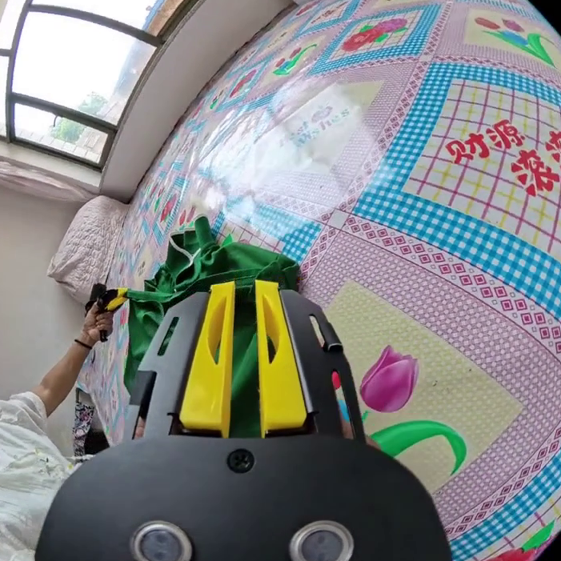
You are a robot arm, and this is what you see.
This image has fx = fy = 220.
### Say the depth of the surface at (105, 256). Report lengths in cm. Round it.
164 centimetres.

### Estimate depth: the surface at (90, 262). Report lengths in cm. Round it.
155 centimetres.

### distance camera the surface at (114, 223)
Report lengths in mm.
1746 millimetres.

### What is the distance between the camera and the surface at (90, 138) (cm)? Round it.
135 centimetres.

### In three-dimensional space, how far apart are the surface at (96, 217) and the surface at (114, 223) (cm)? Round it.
20 centimetres.

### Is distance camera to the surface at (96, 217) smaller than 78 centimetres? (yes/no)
No.

